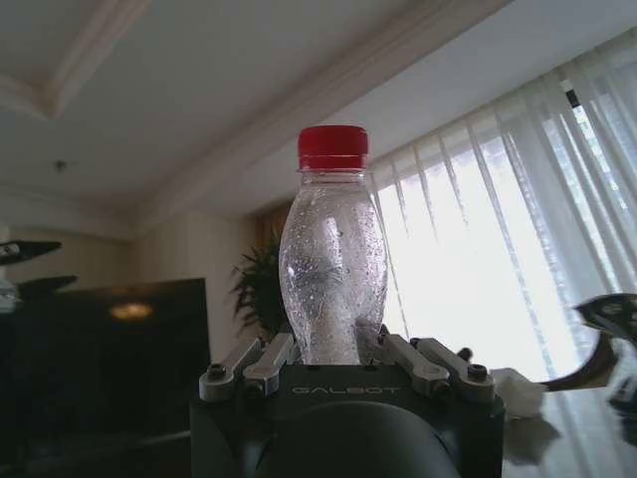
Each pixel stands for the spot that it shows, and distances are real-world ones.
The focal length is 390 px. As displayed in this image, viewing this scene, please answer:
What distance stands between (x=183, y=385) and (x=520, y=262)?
209.4 centimetres

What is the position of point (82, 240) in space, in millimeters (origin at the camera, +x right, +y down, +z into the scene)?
(-1887, -6, 3146)

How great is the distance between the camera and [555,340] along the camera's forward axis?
2.036 m

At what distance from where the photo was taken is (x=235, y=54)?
1.946 meters

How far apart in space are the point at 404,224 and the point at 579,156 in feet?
3.521

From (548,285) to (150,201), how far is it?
113.27 inches

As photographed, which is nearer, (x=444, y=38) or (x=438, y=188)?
(x=444, y=38)

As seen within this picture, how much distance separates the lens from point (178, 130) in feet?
7.995

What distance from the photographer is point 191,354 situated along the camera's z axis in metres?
2.406

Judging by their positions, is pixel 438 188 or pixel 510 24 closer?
pixel 510 24

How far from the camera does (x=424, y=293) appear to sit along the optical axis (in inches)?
99.49

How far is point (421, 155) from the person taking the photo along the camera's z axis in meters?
2.705

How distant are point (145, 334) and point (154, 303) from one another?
0.197 meters

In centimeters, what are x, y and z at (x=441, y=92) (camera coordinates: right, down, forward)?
(69.9, -82.0, 213.1)

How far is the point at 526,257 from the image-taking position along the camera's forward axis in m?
2.196

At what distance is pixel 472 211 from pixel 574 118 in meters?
0.744

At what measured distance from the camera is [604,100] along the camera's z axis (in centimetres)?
210.5

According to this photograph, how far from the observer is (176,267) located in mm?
2869

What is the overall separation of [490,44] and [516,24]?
127mm

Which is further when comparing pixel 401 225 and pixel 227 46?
pixel 401 225

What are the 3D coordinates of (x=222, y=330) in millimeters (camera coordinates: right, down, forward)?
(-672, 651, 2852)
